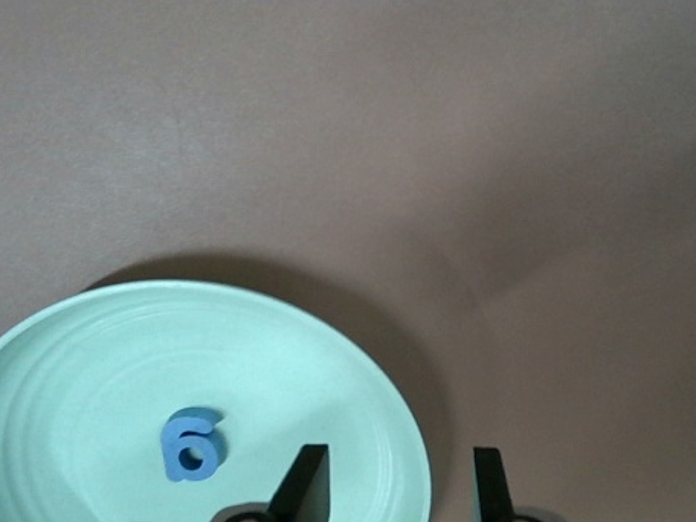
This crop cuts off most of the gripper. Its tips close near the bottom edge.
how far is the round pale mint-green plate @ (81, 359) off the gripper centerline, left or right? Left by 13.8 centimeters
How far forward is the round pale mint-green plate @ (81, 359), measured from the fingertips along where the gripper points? 8.3 centimeters
